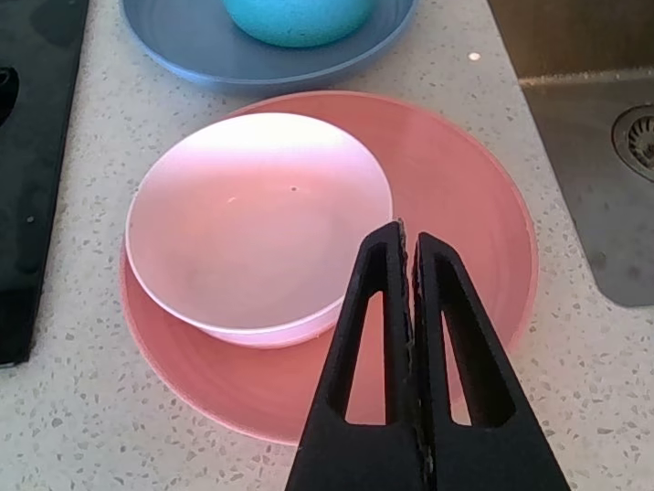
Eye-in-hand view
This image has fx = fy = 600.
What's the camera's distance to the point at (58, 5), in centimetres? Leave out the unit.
44.6
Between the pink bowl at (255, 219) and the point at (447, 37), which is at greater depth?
point at (447, 37)
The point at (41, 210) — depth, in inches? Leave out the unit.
13.9
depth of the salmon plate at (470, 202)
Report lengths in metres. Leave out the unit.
0.321
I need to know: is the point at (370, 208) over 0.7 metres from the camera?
No.
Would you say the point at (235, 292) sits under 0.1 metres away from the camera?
No.
